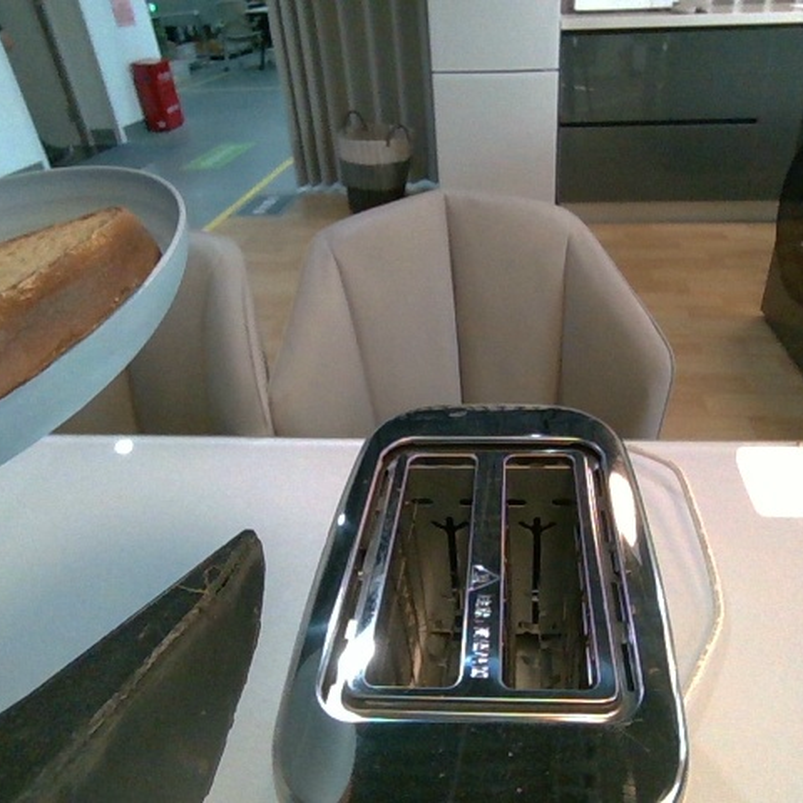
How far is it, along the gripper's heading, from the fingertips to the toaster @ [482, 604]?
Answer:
about 12.7 cm
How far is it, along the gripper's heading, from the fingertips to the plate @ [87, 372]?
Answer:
about 8.7 cm
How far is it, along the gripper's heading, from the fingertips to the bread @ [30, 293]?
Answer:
about 8.6 cm
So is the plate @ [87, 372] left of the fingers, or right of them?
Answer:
left
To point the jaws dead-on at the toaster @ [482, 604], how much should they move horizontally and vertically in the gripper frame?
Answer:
left: 0.8 cm, down: 14.3 cm
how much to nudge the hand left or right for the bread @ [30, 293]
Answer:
left: 12.4 cm
